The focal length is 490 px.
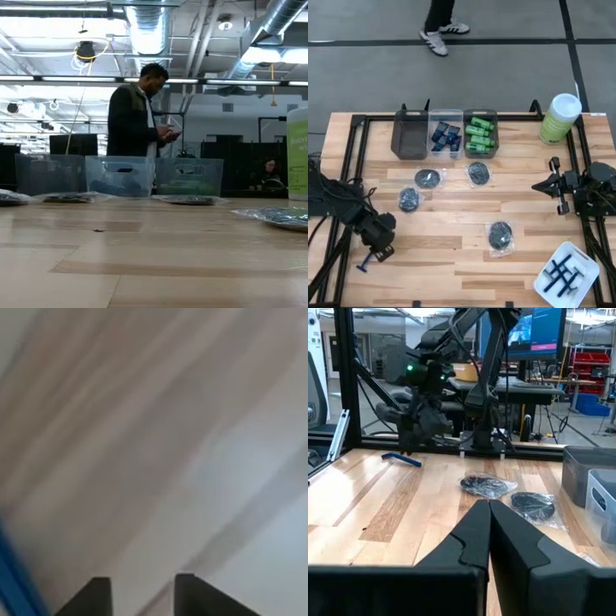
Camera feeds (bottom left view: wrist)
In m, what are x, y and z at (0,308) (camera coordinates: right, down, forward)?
(-0.035, -0.035, 0.108)

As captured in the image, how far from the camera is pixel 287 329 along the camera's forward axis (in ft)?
0.464

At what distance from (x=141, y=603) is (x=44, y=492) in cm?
6.0

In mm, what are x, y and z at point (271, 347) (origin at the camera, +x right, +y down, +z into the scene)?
(32, -32, 142)

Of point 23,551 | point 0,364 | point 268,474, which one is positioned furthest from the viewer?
point 268,474

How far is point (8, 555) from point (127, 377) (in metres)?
0.059

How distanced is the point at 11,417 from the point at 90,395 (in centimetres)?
2.1

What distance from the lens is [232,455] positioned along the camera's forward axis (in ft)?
0.505

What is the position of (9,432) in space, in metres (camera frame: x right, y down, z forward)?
(-0.037, -0.007, 0.122)

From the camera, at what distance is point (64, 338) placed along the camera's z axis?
0.385ft

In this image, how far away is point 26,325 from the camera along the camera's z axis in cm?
11.2

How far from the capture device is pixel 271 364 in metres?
0.144

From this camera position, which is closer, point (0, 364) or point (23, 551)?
point (0, 364)

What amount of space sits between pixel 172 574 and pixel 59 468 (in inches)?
2.39

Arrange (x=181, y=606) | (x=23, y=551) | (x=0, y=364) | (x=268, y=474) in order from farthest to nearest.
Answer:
(x=268, y=474), (x=23, y=551), (x=0, y=364), (x=181, y=606)

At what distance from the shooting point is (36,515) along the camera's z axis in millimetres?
135

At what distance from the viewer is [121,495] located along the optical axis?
5.67 inches

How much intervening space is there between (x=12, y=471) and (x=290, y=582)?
4.80 inches

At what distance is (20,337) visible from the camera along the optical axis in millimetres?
113

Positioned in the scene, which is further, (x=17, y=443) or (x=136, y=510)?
(x=136, y=510)

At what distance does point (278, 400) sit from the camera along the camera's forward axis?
0.496 feet

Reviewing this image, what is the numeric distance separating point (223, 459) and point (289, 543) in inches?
2.04

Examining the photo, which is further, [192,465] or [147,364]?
[192,465]
